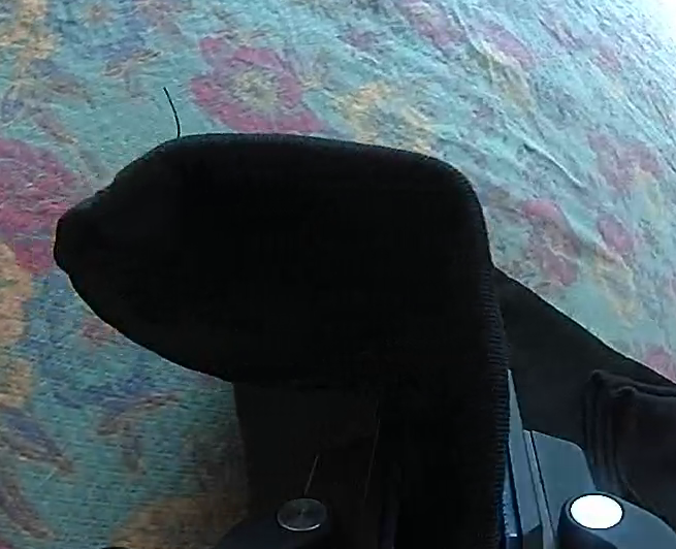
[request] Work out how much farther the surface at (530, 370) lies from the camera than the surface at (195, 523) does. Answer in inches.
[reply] 5.3 inches
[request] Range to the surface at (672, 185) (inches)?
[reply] 27.3 inches
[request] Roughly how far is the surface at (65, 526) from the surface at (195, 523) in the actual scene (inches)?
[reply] 2.0 inches
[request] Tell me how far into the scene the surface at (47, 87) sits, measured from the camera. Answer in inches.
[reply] 9.9 inches
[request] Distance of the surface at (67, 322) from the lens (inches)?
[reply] 8.8 inches
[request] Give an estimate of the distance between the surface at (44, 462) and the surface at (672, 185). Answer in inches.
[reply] 28.9 inches
